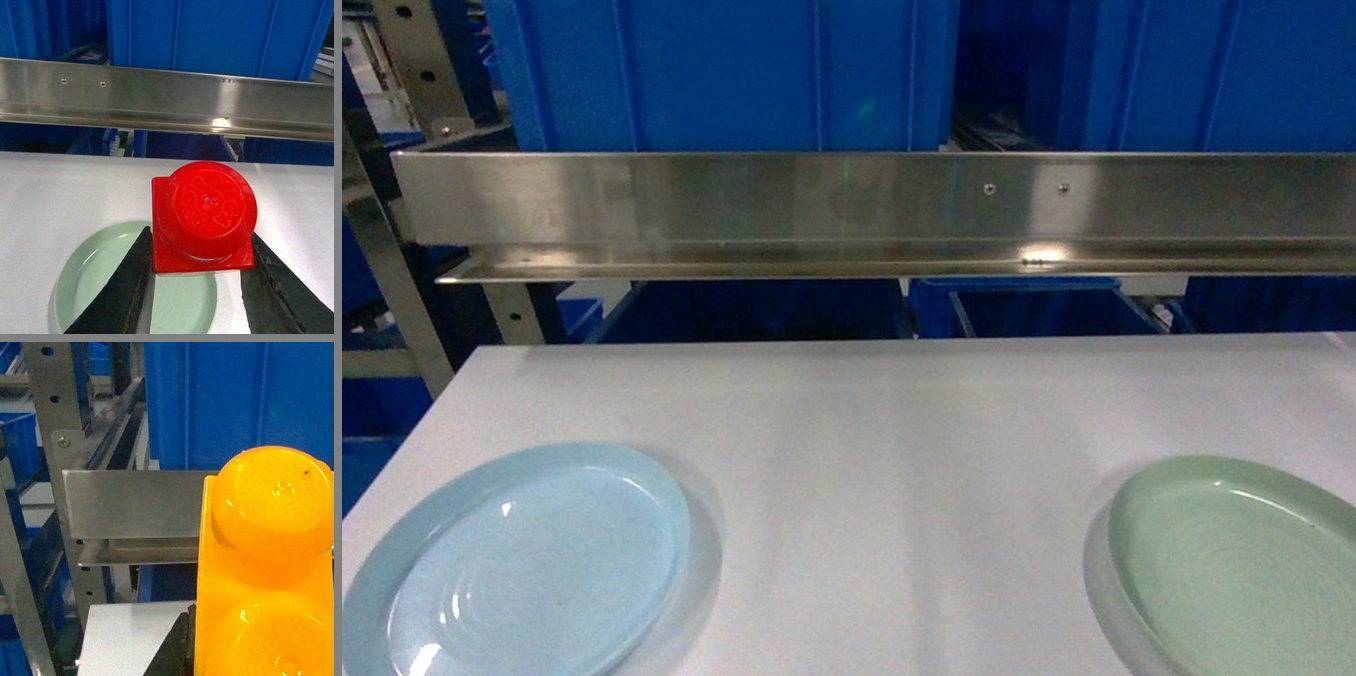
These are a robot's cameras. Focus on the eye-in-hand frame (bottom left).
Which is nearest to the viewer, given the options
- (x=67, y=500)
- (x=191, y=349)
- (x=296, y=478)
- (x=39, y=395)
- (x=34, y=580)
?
(x=296, y=478)

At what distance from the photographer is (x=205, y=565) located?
0.257 feet

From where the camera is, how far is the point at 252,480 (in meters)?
0.072

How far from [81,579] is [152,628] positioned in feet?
0.682

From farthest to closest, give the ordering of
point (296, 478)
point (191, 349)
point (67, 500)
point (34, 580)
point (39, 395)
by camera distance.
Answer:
point (34, 580), point (39, 395), point (67, 500), point (191, 349), point (296, 478)

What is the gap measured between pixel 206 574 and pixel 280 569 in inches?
0.57

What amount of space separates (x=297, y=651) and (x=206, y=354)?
31.1cm

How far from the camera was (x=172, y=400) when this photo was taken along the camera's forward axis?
0.351 m

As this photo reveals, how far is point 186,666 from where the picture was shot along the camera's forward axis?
0.074 meters

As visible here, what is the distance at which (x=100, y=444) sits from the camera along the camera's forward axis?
453 mm

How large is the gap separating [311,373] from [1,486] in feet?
1.202

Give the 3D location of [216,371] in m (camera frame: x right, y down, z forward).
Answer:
(0.042, -0.114, 0.339)

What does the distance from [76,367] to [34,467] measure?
2.191 feet

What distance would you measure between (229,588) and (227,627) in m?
0.011

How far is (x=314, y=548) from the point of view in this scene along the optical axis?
0.229 ft

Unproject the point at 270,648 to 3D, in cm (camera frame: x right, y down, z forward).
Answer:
(1.7, 2.3, 6.2)

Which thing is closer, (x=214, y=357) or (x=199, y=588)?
(x=199, y=588)

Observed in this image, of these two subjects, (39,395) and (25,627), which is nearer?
(39,395)

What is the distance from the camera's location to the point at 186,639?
3.09 inches

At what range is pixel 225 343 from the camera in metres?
0.330

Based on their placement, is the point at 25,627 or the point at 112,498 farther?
the point at 25,627

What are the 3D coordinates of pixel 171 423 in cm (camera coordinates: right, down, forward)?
(0.5, -7.4, 36.0)

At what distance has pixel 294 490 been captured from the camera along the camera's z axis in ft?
0.231
